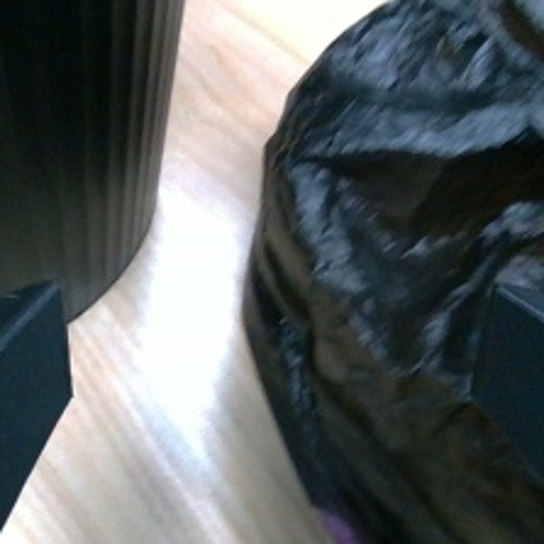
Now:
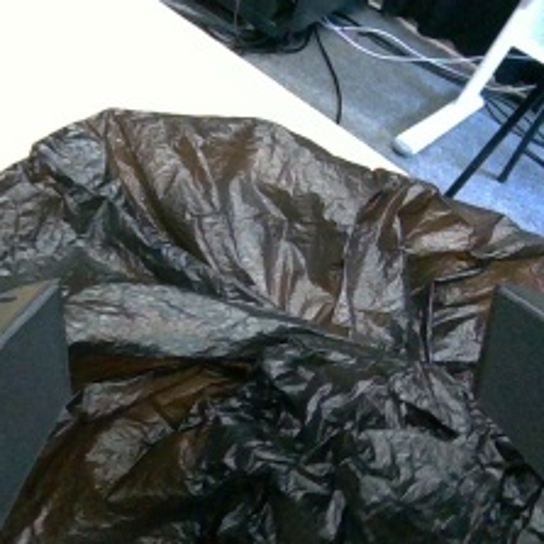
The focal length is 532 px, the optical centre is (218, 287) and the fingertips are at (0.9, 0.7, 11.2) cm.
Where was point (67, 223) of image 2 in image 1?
[446, 60]
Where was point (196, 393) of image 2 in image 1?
out of view
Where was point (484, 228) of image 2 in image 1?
out of view
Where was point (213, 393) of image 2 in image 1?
out of view
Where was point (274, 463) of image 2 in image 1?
out of view
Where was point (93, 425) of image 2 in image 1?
[510, 248]
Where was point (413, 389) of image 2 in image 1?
out of view
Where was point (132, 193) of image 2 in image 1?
[515, 34]
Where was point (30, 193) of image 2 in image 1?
[419, 23]
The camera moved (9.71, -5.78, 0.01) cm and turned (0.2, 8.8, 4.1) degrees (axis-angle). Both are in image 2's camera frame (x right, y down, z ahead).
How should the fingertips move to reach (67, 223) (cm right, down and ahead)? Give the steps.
Match in image 1: (446, 60)
Lens distortion: small
Without the rotation = (446, 60) rotated by (-0.2, -8.8, -4.1) degrees = (339, 61)
Shift in x = 339 - 67 = 272 px
Pixels from centre = 339 - 218 = 121 px
Depth = (focal length × move right - pixels from centre × move ahead) / shift = (532 × 9.71 - 121 × 0.01) / 272 = (5165.72 - 1.21) / 272 = 5164.51 / 272 = 19.0 cm
Right of the camera = (x - centre x) × depth / focal length = (67 - 218) × 19.0 / 532 = -5.4 cm
Down from the camera = (y - centre y) × depth / focal length = (223 - 287) × 19.0 / 532 = -2.3 cm
From the fingertips = (right, down, depth) - fingertips = (-5.4, -2.3, 19.0) - (0.9, 0.7, 11.2) = (-6.3, -3.0, 7.8) cm
Between the fingers? no
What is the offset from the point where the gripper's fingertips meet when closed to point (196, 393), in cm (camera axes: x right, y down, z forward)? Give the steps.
Match in image 1: out of view, so can't triangulate
Depth ≈ 16.5 cm
Right of the camera = (x - centre x) × depth / focal length = (196 - 218) × 16.5 / 532 = -0.7 cm
Down from the camera = (y - centre y) × depth / focal length = (393 - 287) × 16.5 / 532 = 3.3 cm
From the fingertips = (right, down, depth) - fingertips = (-0.7, 3.3, 16.5) - (0.9, 0.7, 11.2) = (-1.6, 2.6, 5.3) cm
Between the fingers? no
